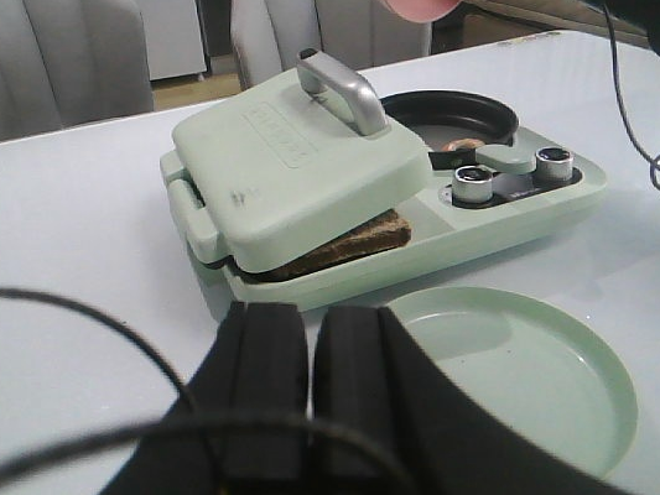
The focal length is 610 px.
how far away is the spot at pixel (616,1) from the spot at pixel (119,303)
In centimetres, please. Round it. Format: JSON -> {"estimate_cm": 48}
Which one is more in the foreground, the spot at pixel (119,303) or the spot at pixel (597,82)? Format: JSON -> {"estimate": "spot at pixel (119,303)"}
How far do you reckon the spot at pixel (351,4) is from the spot at pixel (483,219), in centimetres? Round it. Format: JSON -> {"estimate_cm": 106}
please estimate depth for the spot at pixel (483,219)
In centimetres, please. Round it. Format: JSON -> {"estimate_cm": 49}
The spot at pixel (526,115) to the spot at pixel (597,82), how far, in centimetres? Round it. Format: JSON -> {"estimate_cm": 18}
Depth estimate for the spot at pixel (616,1), please. In centimetres, please. Round it. Format: JSON -> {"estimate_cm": 49}
